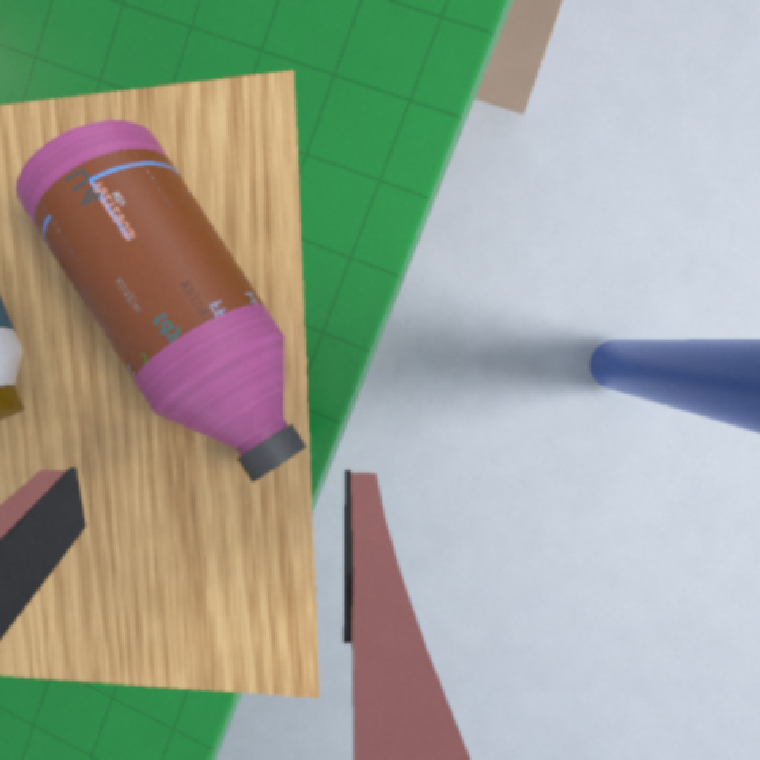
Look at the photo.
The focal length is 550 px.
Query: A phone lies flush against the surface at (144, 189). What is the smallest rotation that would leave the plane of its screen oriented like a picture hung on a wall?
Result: 43 degrees.
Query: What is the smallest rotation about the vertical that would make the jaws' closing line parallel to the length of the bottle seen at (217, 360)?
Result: 55 degrees.
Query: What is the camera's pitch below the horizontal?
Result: 82 degrees.
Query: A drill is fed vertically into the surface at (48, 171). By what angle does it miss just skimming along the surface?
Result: 86 degrees.
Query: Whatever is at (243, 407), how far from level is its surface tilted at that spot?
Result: 39 degrees.
